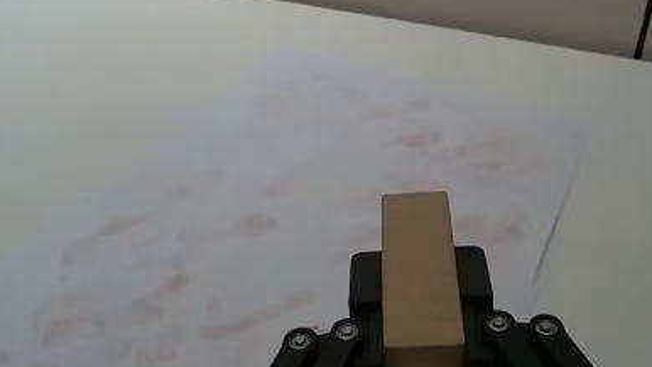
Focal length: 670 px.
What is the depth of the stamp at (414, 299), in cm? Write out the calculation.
Actual size ~ 1.8 cm
Edge pixels: (383, 301), (458, 297)
Apparent size = sqrt((458 - 383)**2 + (301 - 297)**2) = 75 px
Distance = focal length * actual size / apparent size = 670 * 1.8 / 75 = 16.1 cm
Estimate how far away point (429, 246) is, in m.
0.16
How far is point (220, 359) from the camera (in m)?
0.25
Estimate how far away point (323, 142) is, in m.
0.36
